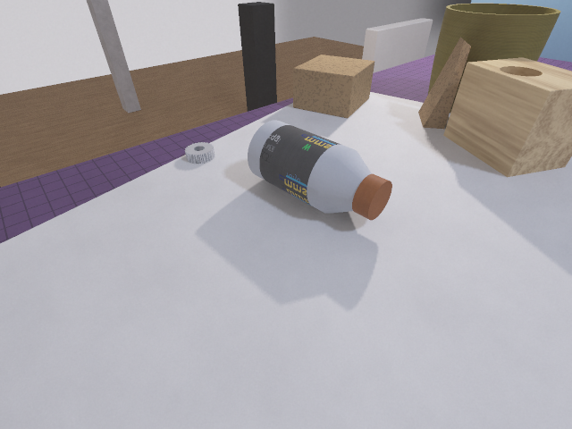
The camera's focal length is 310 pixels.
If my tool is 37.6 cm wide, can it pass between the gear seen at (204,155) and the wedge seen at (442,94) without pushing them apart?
No
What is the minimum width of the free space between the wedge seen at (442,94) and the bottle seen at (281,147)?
17.3 cm
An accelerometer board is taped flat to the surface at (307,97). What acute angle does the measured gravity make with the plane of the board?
0°
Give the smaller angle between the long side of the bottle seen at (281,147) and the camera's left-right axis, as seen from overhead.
44°
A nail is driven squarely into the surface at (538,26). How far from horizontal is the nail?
0°
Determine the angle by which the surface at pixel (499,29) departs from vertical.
1°
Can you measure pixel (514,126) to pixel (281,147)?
20.6 cm
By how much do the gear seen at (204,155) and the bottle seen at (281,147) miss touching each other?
6.3 cm
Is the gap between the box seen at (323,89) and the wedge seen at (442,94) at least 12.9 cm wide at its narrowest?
No
